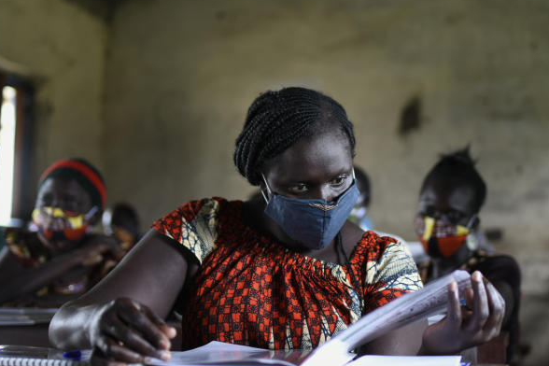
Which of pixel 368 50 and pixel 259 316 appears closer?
pixel 259 316

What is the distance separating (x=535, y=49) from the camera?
264 inches

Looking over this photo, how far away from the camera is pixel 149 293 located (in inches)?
53.8

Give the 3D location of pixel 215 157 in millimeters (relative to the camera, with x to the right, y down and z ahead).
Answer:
(-631, -274, 7639)

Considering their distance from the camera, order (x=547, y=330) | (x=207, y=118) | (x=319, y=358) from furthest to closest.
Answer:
(x=207, y=118) > (x=547, y=330) > (x=319, y=358)

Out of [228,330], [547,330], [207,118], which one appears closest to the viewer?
[228,330]

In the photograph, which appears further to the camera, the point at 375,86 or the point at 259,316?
the point at 375,86

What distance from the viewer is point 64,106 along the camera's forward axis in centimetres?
745

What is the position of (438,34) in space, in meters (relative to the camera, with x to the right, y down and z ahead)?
(1.64, -1.49, 7.03)

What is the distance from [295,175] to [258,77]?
620cm

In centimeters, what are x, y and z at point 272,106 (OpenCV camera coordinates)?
(0, -17, 155)

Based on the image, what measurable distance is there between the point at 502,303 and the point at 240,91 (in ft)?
21.9

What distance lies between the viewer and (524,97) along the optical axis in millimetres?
6689

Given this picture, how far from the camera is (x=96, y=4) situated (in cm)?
799

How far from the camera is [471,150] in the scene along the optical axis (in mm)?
6683

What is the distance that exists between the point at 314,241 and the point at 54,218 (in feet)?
6.01

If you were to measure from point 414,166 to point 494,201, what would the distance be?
841mm

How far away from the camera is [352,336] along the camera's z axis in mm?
985

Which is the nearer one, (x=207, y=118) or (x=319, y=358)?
(x=319, y=358)

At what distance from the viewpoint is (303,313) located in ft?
4.55

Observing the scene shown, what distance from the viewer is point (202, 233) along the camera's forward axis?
1.47 meters

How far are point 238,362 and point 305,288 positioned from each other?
510 mm

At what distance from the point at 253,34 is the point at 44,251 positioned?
197 inches
